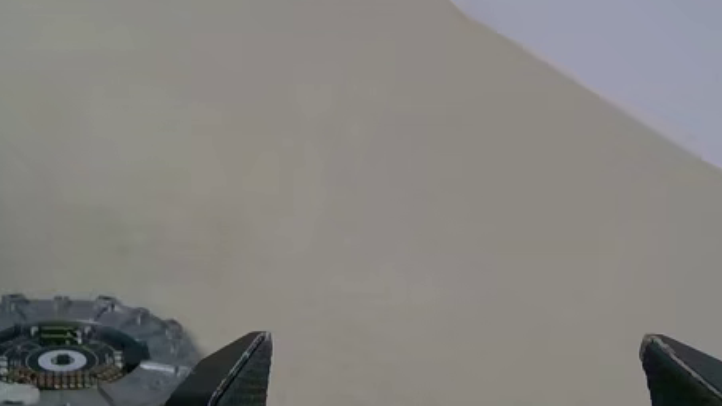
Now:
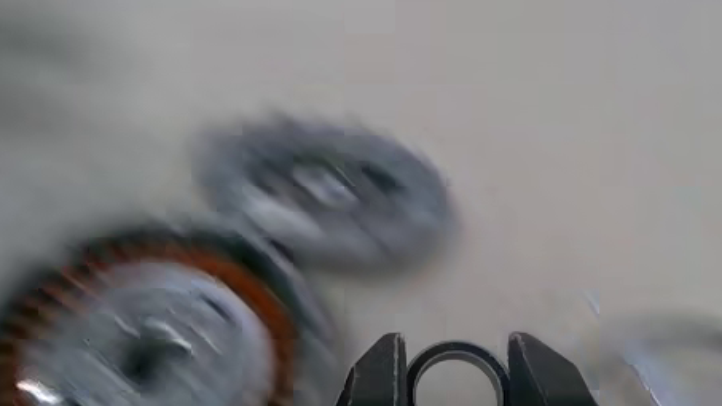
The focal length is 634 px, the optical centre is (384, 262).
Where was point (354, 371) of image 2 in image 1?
on the gripper
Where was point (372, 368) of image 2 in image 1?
on the gripper
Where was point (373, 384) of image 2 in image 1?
on the gripper
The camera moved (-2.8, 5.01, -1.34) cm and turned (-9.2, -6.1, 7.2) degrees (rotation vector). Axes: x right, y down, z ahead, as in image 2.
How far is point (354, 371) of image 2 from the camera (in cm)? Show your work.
In image 1: it moves with the camera, so can't triangulate
Estimated depth ≈ 8.8 cm
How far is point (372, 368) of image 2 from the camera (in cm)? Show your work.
In image 1: it moves with the camera, so can't triangulate
Estimated depth ≈ 8.9 cm
